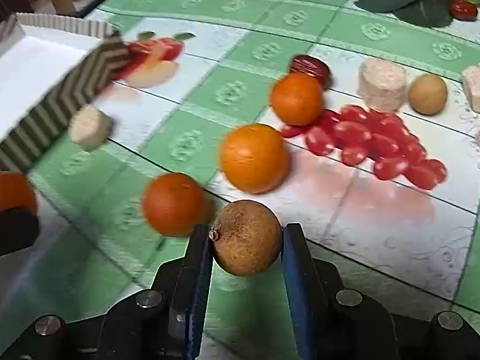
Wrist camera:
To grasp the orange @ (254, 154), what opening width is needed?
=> 1.3 in.
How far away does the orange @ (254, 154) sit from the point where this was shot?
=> 6.0 in.
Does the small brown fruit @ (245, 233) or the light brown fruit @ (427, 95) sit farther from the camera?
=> The light brown fruit.
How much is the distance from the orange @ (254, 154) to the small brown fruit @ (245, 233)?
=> 1.9 in.
